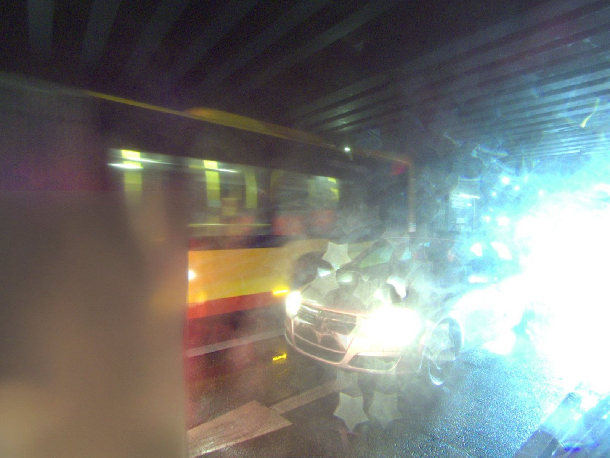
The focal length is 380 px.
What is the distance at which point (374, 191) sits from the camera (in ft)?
24.6

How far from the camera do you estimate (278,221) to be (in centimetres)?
573

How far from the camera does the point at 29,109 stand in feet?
11.7

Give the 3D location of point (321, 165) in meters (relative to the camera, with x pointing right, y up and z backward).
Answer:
(0.28, 1.04, -6.45)

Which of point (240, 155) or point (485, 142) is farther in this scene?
point (485, 142)

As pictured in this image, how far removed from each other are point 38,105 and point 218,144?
1.98 meters

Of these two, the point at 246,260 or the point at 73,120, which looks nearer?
the point at 73,120

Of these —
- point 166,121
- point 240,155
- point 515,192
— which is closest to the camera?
point 166,121

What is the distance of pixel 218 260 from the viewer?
5.01 metres

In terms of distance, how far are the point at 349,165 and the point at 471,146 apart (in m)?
14.5

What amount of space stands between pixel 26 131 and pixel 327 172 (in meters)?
4.30

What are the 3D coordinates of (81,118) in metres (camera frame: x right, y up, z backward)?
(-2.34, 1.11, -3.88)

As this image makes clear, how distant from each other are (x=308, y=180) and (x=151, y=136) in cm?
510

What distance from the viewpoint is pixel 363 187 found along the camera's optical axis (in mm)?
7593

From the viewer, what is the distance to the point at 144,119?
4255 mm

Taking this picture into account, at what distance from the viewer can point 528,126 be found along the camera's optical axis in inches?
588

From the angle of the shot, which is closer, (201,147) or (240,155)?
(201,147)

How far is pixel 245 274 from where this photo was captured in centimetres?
532

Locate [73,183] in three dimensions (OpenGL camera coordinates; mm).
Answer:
(-2384, 444, -3812)

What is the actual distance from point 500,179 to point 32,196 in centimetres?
7124

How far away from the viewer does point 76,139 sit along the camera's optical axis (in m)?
3.85

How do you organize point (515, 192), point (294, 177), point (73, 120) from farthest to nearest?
point (515, 192) > point (294, 177) > point (73, 120)

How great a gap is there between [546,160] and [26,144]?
2510 centimetres
